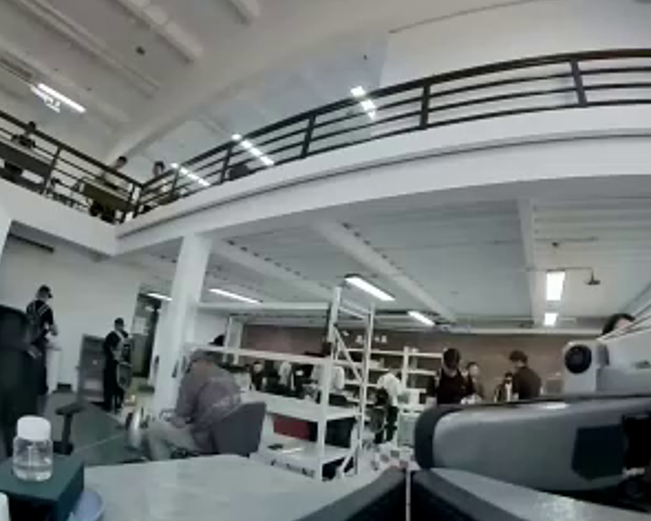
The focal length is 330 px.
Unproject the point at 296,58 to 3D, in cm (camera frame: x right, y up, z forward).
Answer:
(-43.6, 251.0, 399.1)

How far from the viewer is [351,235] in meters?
3.912

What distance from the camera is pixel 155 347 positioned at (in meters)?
5.609

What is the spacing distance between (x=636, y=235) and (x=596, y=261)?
2.336ft

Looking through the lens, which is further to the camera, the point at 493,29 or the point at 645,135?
the point at 493,29

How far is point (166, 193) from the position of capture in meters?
4.821

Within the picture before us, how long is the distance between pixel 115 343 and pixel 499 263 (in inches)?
241.89

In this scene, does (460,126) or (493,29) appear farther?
(493,29)

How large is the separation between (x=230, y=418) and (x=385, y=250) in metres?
2.816

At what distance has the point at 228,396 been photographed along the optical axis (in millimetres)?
2299

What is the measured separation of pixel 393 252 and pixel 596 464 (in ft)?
13.885

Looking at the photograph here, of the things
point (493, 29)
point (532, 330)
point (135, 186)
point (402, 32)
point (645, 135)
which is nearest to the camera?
point (645, 135)

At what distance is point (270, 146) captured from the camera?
398.1 cm

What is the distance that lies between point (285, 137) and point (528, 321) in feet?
15.518

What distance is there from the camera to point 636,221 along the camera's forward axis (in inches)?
91.50

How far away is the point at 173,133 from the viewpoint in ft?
17.057

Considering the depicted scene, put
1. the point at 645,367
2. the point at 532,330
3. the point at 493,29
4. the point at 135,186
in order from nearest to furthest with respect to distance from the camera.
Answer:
the point at 645,367
the point at 493,29
the point at 532,330
the point at 135,186

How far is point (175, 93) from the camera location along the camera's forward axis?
5307 millimetres

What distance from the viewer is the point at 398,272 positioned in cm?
471.3

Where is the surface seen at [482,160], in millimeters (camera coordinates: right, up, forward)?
(1043, 724, 2103)

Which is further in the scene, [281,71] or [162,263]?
[162,263]

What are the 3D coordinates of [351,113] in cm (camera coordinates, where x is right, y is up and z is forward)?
(22.8, 150.6, 334.4)

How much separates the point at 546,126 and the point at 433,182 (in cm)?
86.5
